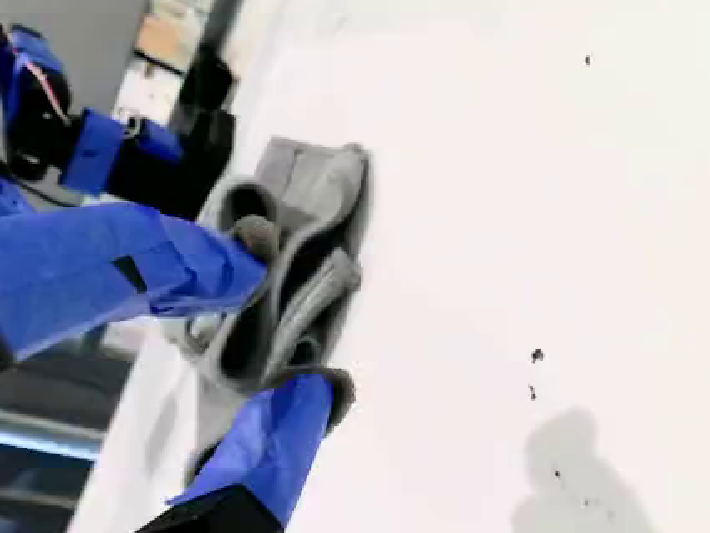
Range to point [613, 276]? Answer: The depth is 15.6 cm.
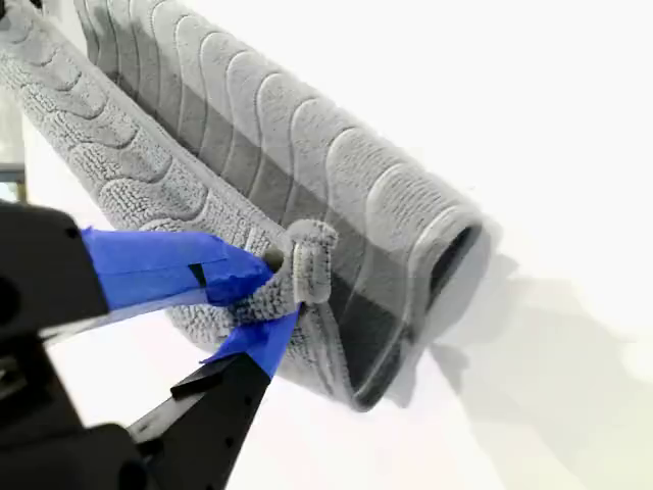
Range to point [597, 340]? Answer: The depth is 13.6 cm.
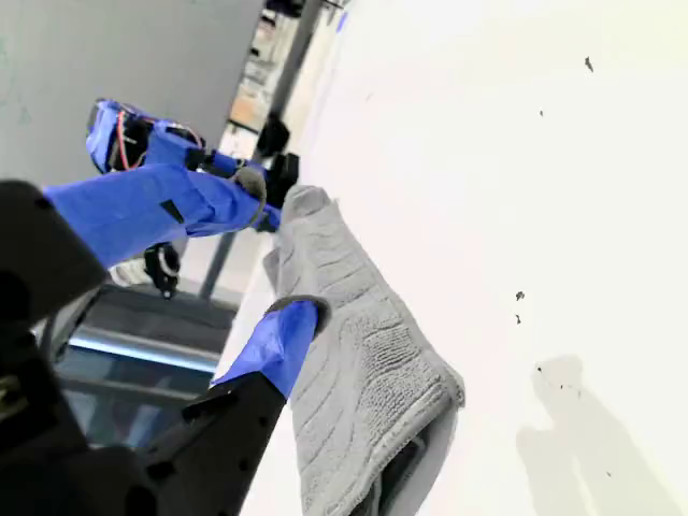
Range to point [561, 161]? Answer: The depth is 18.4 cm.
